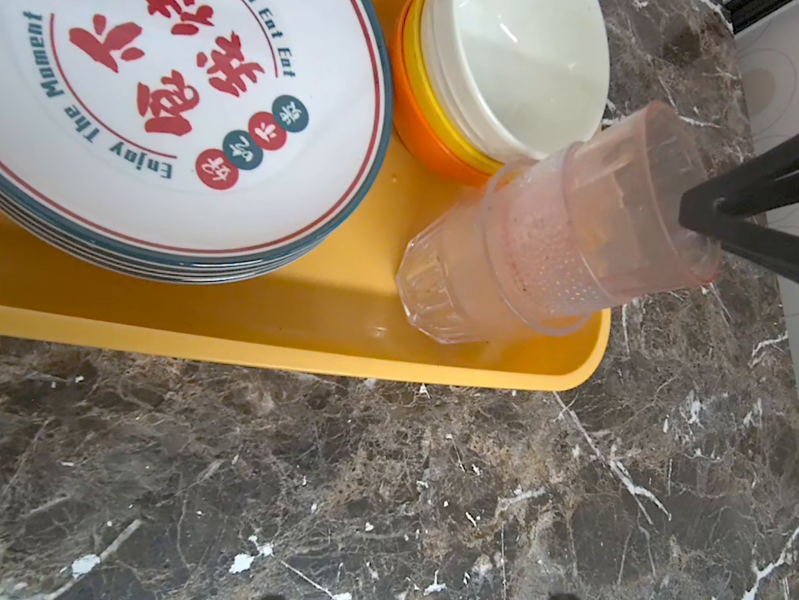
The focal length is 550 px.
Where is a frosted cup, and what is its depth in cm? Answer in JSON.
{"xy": [566, 238], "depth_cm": 22.5}
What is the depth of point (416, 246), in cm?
31.4
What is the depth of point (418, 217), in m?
0.34
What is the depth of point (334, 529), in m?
0.28
